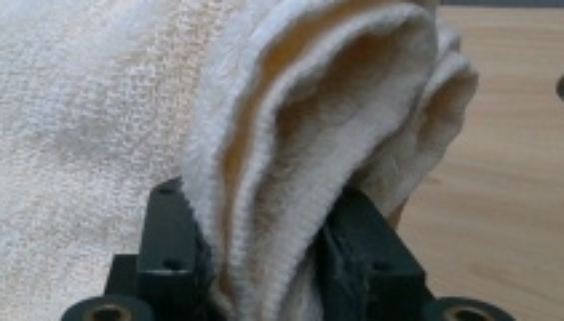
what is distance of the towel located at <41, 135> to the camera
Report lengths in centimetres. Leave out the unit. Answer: 10.9
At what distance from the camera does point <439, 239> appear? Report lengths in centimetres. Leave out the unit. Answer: 32.4
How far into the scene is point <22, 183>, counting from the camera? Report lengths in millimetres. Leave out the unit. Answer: 106
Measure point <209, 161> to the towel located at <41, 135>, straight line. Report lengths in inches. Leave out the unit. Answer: 1.7
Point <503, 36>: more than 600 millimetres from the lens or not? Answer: Nope
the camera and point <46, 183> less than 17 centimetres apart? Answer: Yep
